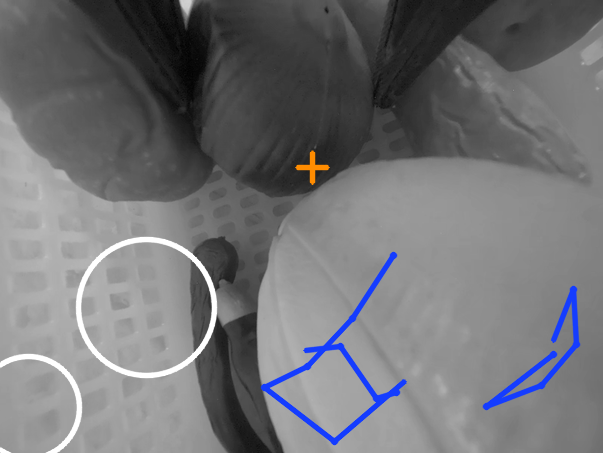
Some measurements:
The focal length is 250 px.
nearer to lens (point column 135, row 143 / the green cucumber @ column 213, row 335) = point column 135, row 143
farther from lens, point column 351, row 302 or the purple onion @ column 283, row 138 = purple onion @ column 283, row 138
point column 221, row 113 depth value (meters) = 0.076
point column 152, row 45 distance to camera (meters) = 0.067
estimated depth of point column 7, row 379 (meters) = 0.075
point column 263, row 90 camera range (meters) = 0.072
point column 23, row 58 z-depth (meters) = 0.068
